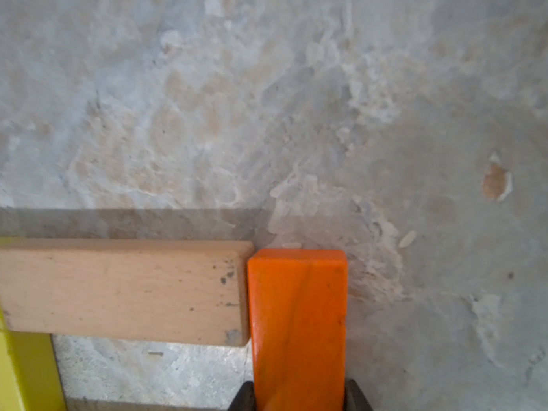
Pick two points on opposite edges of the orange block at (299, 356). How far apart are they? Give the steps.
True size ≈ 2.8 cm
Edge pixels: (252, 356), (345, 356)
Size in pixels = 345 - 252 = 93 px
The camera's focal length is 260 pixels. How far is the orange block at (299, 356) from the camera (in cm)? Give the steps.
Depth = focal length · true size / size in pixels = 260 · 2.8 / 93 = 7.8 cm
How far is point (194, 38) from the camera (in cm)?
8.2
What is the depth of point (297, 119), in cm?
8.2
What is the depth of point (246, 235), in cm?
9.3
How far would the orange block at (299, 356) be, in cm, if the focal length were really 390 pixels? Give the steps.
Depth = focal length · true size / size in pixels = 390 · 2.8 / 93 = 11.7 cm
